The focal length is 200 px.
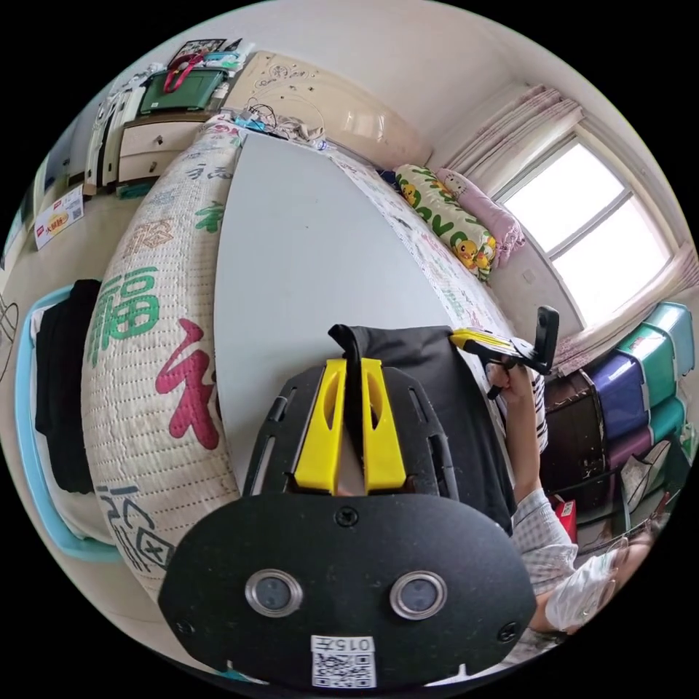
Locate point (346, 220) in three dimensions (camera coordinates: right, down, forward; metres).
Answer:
(-0.016, -0.435, 0.577)

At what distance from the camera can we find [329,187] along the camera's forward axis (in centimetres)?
68.7

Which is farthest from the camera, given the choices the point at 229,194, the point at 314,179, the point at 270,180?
the point at 314,179

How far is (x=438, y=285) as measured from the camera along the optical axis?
0.78m

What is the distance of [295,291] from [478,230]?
1.92m

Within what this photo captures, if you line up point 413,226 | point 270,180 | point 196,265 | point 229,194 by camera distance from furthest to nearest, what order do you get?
point 413,226, point 270,180, point 229,194, point 196,265

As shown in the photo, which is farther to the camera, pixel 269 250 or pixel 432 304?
pixel 432 304

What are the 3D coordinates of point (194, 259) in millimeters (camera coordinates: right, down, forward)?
(-266, -163, 261)

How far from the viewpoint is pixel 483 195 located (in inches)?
57.74

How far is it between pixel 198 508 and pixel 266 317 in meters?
0.25

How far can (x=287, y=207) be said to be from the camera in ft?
1.44

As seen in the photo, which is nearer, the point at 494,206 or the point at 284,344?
the point at 284,344

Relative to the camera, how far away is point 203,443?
0.563ft

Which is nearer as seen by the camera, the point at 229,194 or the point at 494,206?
the point at 229,194

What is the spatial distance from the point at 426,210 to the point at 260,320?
2099 millimetres

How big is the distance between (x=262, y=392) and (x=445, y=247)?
6.049ft

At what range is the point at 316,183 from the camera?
0.65 m

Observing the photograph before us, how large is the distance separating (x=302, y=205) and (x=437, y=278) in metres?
0.62

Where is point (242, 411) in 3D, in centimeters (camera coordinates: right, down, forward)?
(-11.8, 5.9, 19.8)

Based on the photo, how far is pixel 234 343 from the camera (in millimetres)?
226

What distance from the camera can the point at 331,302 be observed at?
0.35m

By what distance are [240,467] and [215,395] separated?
8.6 cm

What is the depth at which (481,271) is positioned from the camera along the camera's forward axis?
1797 mm
